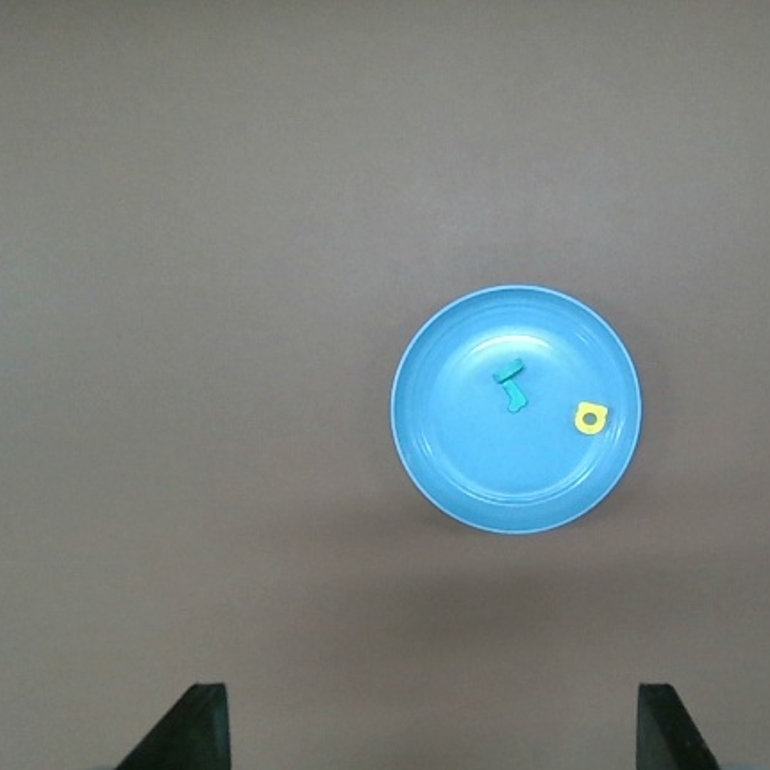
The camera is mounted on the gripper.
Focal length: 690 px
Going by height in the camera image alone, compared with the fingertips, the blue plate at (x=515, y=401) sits higher.
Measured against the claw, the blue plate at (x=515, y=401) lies right.
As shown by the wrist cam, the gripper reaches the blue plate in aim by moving up.
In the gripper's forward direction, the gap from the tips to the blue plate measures 41 centimetres.
